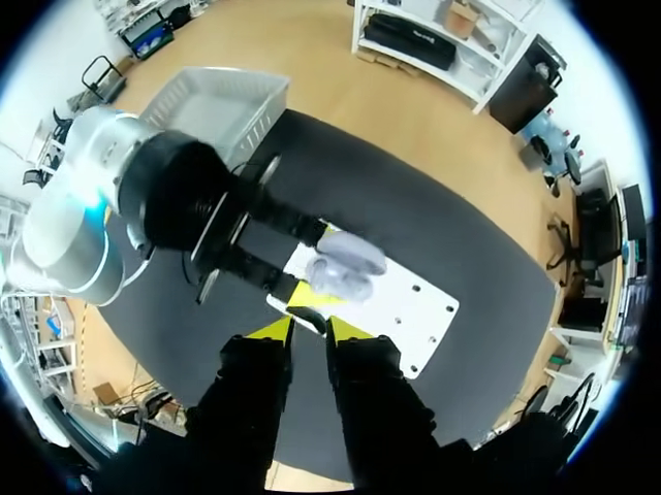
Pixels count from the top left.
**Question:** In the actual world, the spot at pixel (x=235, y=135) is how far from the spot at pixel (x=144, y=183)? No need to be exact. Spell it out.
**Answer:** thirty-eight centimetres

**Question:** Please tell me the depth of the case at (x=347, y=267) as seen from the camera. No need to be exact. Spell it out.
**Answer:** fourteen centimetres

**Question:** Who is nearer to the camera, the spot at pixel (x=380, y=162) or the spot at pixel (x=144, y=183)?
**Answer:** the spot at pixel (x=144, y=183)

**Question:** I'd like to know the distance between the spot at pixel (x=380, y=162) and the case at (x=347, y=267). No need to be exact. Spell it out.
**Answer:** twenty-nine centimetres

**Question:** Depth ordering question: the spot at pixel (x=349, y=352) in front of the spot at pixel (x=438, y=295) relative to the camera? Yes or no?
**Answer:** yes

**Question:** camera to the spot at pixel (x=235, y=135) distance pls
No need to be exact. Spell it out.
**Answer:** thirty-nine centimetres

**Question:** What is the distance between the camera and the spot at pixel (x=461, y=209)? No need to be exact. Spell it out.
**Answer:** thirty-five centimetres

